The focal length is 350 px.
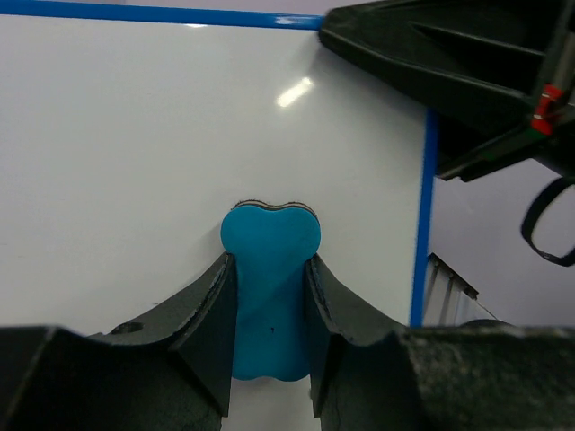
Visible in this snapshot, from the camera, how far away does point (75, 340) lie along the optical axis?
0.109 ft

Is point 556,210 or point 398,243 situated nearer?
point 398,243

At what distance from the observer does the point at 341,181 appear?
0.16 m

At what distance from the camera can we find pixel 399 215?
0.16 metres

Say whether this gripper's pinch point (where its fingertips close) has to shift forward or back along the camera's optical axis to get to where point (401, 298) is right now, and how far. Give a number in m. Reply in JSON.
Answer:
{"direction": "forward", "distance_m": 0.020}

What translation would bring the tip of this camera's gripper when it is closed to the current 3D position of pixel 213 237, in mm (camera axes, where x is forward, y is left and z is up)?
(4, 26, 9)

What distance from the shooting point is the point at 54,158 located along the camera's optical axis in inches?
5.83

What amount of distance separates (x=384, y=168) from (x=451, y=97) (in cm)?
3.9

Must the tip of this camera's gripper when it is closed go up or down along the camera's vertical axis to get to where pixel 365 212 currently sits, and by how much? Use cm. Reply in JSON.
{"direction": "up", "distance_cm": 2.0}

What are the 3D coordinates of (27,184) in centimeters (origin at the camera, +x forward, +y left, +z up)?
(15.0, 11.1, 1.5)

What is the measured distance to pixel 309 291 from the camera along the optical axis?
0.11 metres

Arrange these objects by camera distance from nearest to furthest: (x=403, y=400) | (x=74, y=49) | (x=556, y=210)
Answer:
1. (x=403, y=400)
2. (x=74, y=49)
3. (x=556, y=210)

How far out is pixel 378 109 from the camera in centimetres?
15.2

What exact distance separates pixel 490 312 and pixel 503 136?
0.53 metres

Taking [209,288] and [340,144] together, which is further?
[340,144]

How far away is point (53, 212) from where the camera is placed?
0.15 meters

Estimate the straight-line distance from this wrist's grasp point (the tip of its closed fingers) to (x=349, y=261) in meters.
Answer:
0.04

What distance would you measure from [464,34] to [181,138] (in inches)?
4.60

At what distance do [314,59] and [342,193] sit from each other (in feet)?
0.19

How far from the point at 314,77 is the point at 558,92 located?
9.0 centimetres

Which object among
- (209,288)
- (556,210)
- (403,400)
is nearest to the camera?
(403,400)

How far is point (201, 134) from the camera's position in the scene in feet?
0.48

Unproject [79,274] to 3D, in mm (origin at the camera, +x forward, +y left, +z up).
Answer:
(157, 93, -25)

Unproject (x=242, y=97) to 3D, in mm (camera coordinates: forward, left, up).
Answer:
(145, 18, 50)

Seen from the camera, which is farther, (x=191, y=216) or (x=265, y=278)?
(x=191, y=216)

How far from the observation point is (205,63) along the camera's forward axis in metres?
0.14

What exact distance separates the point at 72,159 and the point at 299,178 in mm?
97
